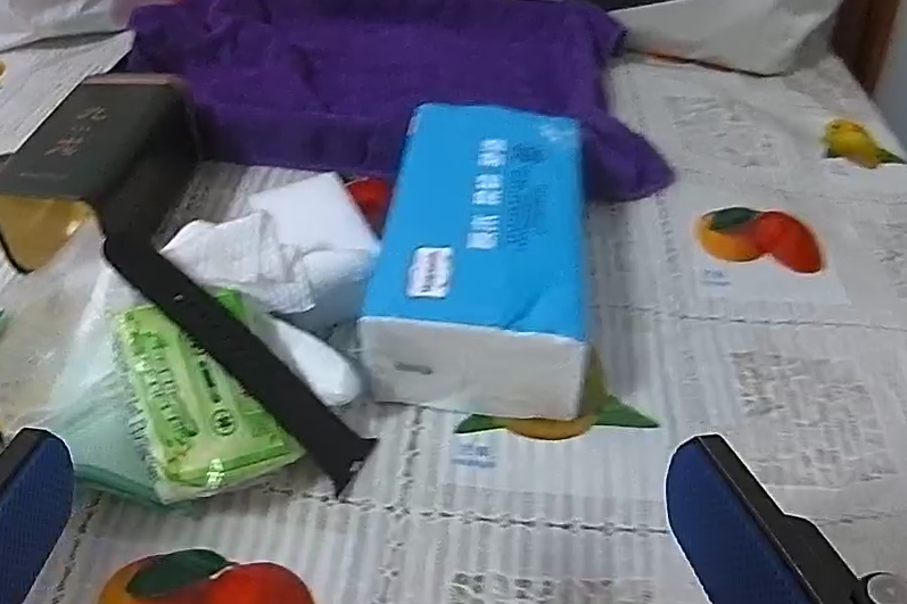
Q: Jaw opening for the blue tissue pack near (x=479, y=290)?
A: 8.5 cm
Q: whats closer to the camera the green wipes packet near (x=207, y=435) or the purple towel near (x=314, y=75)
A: The green wipes packet
